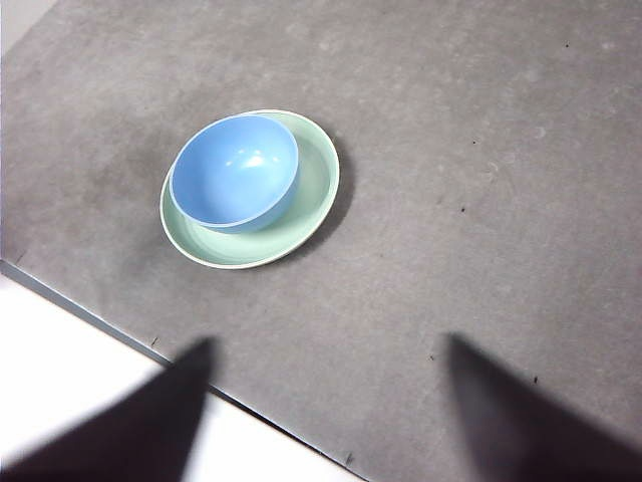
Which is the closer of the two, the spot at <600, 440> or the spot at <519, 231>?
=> Of the spot at <600, 440> and the spot at <519, 231>, nearest the camera position is the spot at <600, 440>.
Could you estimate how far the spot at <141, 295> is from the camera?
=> The spot at <141, 295> has a depth from the camera of 47.6 cm.
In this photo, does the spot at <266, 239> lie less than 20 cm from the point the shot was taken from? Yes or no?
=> no
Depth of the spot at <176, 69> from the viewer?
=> The distance between the lens and the spot at <176, 69> is 62.8 cm.
